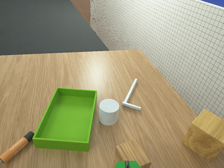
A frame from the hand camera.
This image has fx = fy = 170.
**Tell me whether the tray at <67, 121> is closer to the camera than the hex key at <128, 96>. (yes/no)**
yes

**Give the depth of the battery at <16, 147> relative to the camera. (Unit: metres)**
approximately 0.209 metres

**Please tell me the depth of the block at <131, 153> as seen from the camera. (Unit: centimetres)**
approximately 18.4 centimetres

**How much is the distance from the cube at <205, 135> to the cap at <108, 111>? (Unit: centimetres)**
approximately 12.6 centimetres

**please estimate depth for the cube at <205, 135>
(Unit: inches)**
approximately 8.3 inches

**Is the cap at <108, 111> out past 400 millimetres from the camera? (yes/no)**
no

